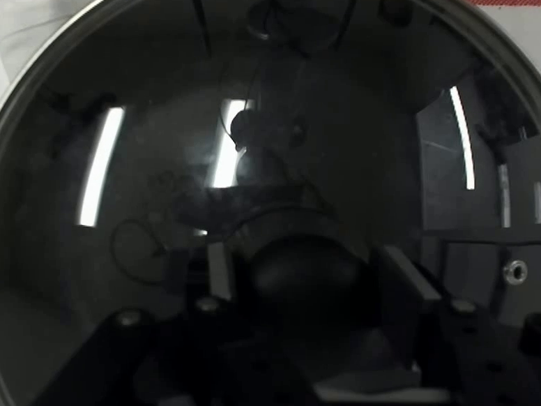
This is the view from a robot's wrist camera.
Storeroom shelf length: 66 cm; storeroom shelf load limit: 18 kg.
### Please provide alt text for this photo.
A glossy, dark round surface with a pale rim reflects bright lights above a black gripper.

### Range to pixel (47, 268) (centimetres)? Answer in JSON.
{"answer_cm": 20.5}

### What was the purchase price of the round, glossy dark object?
The photo cannot show its price.

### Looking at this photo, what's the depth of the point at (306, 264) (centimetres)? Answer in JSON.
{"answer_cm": 15.8}

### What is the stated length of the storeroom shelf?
The stated length of the storeroom shelf is 66 cm.

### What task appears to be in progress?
Unclear; possibly approaching a round, glossy object.

